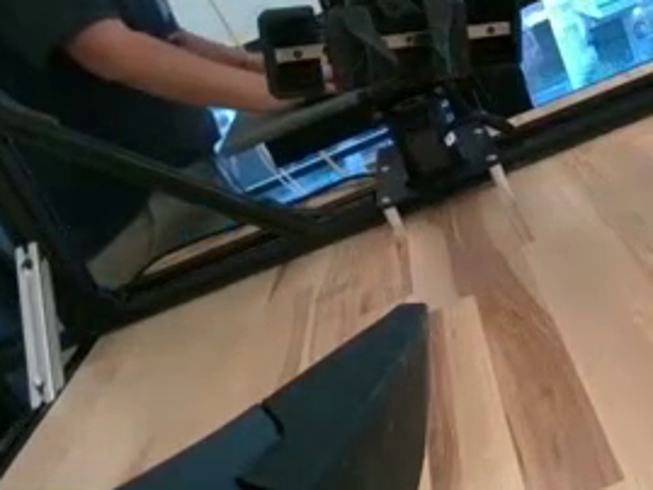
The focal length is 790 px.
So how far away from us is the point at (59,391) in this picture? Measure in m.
0.75 m
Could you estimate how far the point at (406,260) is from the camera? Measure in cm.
66 cm
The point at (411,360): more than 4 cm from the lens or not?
Yep
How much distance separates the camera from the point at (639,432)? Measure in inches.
14 in
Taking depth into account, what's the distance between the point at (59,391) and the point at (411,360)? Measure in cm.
71 cm
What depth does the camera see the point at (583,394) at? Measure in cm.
39 cm
